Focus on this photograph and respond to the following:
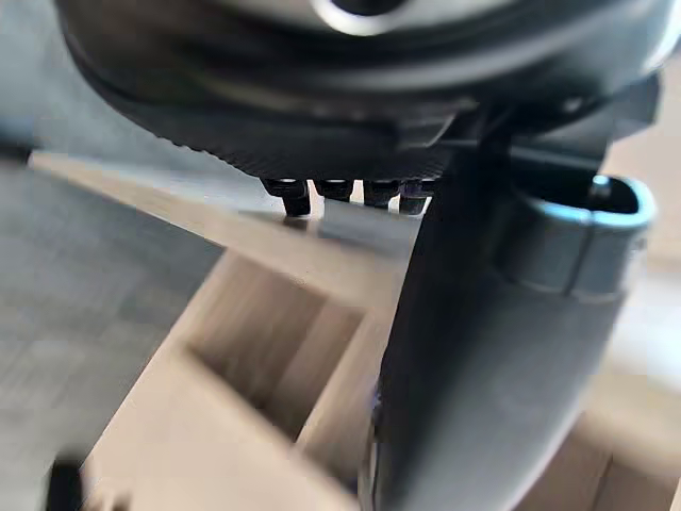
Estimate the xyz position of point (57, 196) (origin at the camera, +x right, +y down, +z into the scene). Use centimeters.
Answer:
(-49.6, -12.6, 52.7)

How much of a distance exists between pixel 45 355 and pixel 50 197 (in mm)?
289

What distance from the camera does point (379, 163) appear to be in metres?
0.06

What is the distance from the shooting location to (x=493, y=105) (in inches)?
1.79

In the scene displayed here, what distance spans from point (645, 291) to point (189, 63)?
143mm

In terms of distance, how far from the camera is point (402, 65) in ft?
0.13

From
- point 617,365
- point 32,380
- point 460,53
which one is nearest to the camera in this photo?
point 460,53

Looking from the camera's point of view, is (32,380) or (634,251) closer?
(634,251)

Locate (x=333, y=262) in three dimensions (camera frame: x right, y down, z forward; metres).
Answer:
(-0.007, -0.003, 0.104)

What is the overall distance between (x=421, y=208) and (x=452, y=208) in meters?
0.08

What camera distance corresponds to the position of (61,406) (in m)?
0.62

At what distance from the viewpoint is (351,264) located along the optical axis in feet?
0.33

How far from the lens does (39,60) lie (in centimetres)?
46.1

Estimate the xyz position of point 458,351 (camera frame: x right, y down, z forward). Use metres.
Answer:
(0.017, 0.013, 0.051)

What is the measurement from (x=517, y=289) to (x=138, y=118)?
0.216 feet

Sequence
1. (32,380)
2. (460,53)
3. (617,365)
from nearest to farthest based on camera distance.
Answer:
1. (460,53)
2. (617,365)
3. (32,380)

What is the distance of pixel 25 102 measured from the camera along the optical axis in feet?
1.52

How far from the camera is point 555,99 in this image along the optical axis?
4.5cm

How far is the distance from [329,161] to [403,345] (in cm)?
4.0

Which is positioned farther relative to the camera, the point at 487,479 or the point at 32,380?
the point at 32,380

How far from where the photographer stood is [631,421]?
0.08 m

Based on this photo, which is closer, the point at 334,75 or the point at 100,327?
the point at 334,75

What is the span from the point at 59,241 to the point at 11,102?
8.58 inches
